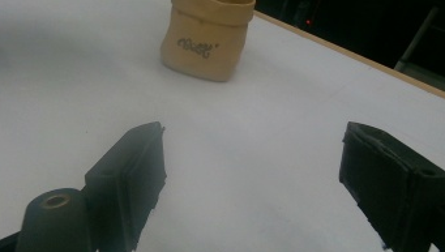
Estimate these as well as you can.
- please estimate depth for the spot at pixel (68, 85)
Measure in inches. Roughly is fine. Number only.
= 9
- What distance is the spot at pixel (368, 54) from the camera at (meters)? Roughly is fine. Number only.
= 1.56
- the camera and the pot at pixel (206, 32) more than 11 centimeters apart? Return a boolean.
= true
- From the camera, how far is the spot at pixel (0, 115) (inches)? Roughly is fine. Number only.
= 8
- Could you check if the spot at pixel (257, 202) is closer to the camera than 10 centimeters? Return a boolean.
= false
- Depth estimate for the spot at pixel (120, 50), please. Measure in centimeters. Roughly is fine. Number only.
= 31
